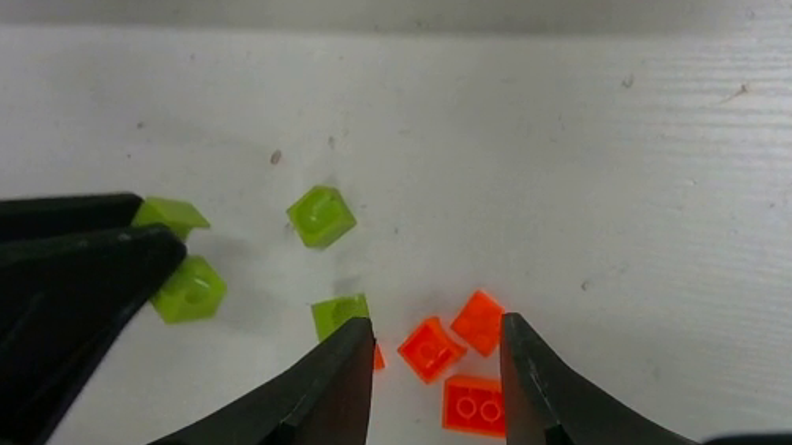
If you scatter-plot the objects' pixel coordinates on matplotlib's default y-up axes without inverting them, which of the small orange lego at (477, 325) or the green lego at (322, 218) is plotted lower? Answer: The green lego.
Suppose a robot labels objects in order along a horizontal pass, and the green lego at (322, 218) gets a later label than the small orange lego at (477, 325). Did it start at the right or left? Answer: Right.
